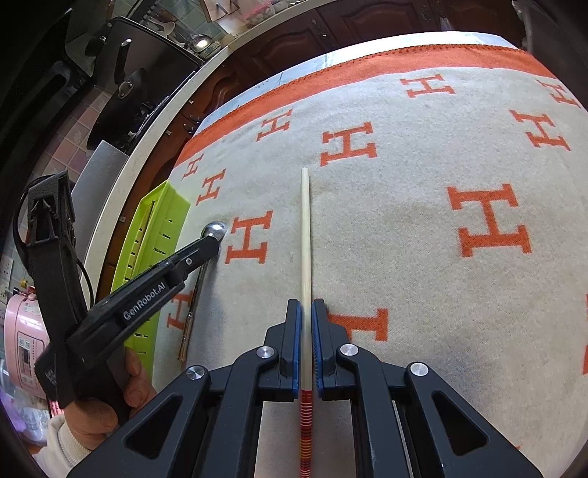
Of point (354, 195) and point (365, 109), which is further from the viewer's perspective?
point (365, 109)

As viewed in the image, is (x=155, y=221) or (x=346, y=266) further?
(x=155, y=221)

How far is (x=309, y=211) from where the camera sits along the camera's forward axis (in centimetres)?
15.9

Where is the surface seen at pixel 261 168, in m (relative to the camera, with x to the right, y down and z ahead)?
(-0.043, -0.084, 0.212)

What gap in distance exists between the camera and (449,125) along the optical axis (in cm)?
12.4

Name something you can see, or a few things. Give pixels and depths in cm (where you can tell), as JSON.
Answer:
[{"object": "spoon", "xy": [216, 230], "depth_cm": 20.1}, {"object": "pink appliance", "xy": [25, 348]}, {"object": "cream chopstick", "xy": [305, 227], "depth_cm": 15.2}]

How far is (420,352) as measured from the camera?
93mm

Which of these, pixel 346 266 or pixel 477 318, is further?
pixel 346 266

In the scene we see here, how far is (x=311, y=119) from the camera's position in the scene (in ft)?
0.667

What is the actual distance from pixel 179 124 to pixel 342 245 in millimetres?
566

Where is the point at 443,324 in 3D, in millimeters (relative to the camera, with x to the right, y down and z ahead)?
(69, 35, 92)

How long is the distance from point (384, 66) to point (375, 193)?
19.5 cm

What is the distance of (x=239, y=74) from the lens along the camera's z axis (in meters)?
0.619

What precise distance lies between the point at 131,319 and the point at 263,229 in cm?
11.8

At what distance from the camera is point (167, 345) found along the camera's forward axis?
0.642 ft

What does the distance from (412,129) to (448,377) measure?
0.165 metres

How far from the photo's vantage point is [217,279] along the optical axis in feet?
0.609

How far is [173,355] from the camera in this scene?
0.185 metres
